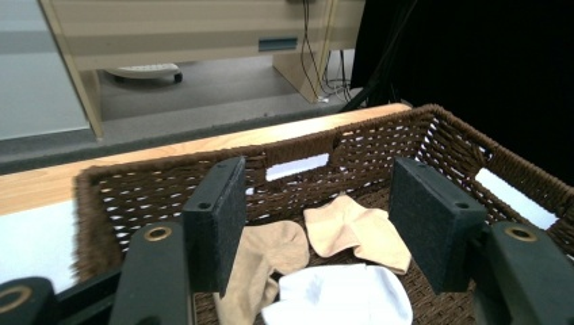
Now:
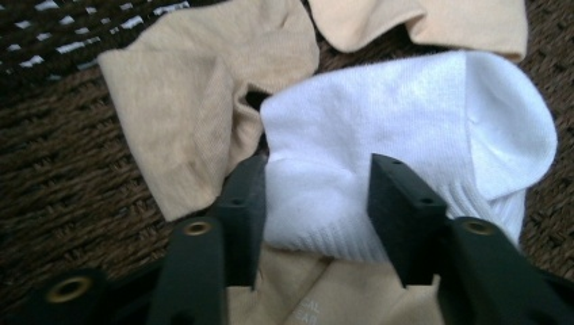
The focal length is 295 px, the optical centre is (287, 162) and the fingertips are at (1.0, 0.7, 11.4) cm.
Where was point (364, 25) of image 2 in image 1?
[332, 244]
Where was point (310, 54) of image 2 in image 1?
[304, 257]
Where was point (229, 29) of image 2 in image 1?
[267, 238]
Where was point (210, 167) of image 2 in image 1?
[252, 307]
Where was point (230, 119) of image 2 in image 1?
[264, 285]
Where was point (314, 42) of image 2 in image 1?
[307, 250]
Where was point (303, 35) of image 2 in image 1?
[302, 247]
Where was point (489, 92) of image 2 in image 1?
[387, 287]
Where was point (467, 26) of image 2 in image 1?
[381, 252]
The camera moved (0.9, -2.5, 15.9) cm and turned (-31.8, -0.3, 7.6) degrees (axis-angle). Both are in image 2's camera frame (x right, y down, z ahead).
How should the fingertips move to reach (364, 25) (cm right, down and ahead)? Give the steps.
Same point in image 1: (332, 244)
Lens distortion: too large to triangulate
Depth ≈ 15.4 cm
Right of the camera = (x - centre x) * depth / focal length = (364 - 287) * 15.4 / 295 = 4.0 cm
Down from the camera = (y - centre y) * depth / focal length = (25 - 162) * 15.4 / 295 = -7.2 cm
From the fingertips = (right, down, depth) - fingertips = (4.0, -7.2, 15.4) - (1.0, 0.7, 11.4) = (3.0, -7.9, 4.0) cm
Would the fingertips close on that exact spot? no
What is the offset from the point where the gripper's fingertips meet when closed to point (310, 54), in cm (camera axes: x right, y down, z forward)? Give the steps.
Same point in image 1: (304, 257)
Lens distortion: small
Corrected for the turn = (304, 257) rotated by (31.8, 0.3, -7.6) degrees = (306, 86)
Parallax in y = 86 - 54 = 32 px
Pixels from centre = 86 - 162 = -76 px
Depth = (focal length * move down - pixels from centre * move ahead) / parallax = (295 * (-2.5) - (-76) * 15.9) / 32 = (-737.5 - (-1208.4)) / 32 = 470.9 / 32 = 14.7 cm
Right of the camera = (x - centre x) * depth / focal length = (310 - 287) * 14.7 / 295 = 1.1 cm
Down from the camera = (y - centre y) * depth / focal length = (54 - 162) * 14.7 / 295 = -5.4 cm
From the fingertips = (right, down, depth) - fingertips = (1.1, -5.4, 14.7) - (1.0, 0.7, 11.4) = (0.1, -6.1, 3.3) cm
Would the fingertips close on that exact spot? no
